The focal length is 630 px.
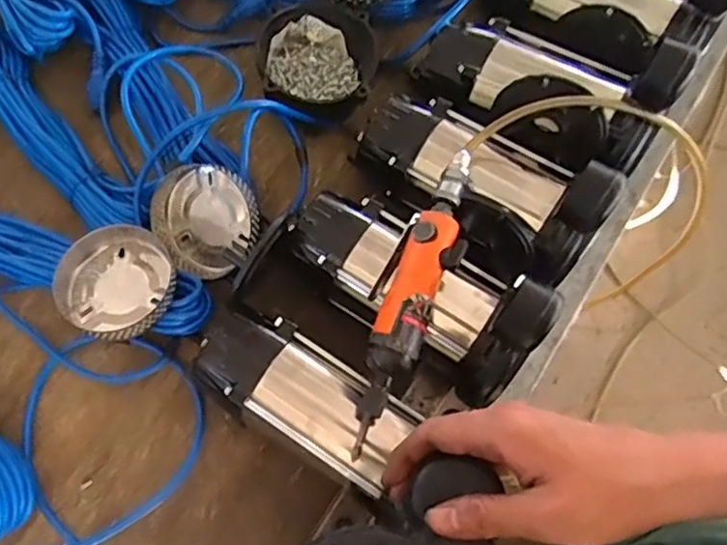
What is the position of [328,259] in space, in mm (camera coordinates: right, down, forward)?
(-33, -12, 561)

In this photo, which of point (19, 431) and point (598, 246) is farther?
point (598, 246)

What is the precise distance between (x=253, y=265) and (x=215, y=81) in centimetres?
29.5

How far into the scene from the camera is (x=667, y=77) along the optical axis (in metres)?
0.586

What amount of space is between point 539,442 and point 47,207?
0.560 m

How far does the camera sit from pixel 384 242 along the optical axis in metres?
0.587

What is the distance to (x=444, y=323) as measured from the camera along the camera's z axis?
57.2cm

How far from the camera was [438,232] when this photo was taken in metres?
0.533

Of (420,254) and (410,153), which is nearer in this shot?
(420,254)

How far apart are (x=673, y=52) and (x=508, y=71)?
144 millimetres

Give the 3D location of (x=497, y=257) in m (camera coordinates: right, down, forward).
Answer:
(0.125, -0.014, 0.615)

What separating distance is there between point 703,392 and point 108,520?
4.411 feet

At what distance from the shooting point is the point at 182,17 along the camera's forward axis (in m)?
0.742

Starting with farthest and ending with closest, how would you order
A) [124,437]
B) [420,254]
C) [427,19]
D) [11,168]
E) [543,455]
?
[427,19] > [11,168] > [124,437] > [420,254] > [543,455]

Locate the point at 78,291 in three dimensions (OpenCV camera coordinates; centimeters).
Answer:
(-27.1, 1.8, 56.7)

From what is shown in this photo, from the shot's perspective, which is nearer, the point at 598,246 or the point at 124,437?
the point at 124,437

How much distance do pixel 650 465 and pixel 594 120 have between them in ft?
1.216

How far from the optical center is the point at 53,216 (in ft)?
2.123

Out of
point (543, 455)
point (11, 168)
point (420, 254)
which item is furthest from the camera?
point (11, 168)

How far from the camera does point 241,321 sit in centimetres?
54.4

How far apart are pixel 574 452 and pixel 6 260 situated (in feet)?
1.765

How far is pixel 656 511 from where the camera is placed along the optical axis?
0.318 metres

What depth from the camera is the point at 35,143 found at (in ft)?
2.075
